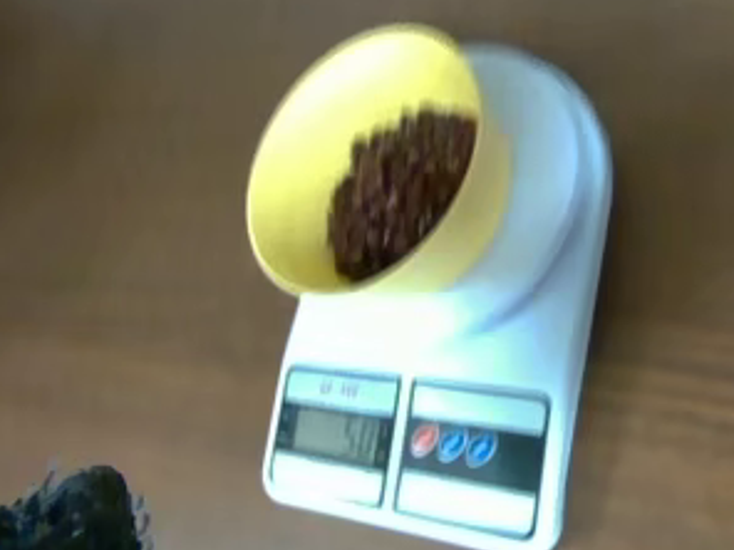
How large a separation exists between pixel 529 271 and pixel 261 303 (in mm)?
186

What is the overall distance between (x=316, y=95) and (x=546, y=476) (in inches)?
7.70

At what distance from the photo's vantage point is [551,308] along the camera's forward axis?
325 mm

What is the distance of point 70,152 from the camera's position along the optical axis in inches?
25.33

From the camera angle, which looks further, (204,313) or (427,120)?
(204,313)

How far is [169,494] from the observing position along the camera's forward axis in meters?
0.458

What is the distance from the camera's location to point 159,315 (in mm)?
514

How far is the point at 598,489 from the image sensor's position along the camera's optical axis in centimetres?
31.4

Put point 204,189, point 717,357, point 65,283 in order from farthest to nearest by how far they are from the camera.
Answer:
1. point 65,283
2. point 204,189
3. point 717,357

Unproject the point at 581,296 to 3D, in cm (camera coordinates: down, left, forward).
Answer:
(0.9, -8.8, 32.2)

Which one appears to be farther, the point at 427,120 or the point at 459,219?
the point at 427,120

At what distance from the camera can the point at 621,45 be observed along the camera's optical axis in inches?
14.82

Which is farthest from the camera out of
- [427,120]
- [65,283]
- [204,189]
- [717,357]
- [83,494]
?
[65,283]

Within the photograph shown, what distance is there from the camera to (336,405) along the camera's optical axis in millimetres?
383

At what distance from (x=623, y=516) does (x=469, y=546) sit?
69 mm

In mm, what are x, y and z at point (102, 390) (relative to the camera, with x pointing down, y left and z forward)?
(67, 152, 521)

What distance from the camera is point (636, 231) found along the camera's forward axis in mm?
339

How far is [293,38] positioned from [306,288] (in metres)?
0.256

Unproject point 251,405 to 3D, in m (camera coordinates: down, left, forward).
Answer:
(0.067, 0.057, 0.444)

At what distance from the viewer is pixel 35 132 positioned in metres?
0.684

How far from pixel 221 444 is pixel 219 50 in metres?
0.276

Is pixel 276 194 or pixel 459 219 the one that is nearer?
pixel 459 219

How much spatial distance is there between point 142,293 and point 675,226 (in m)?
0.335
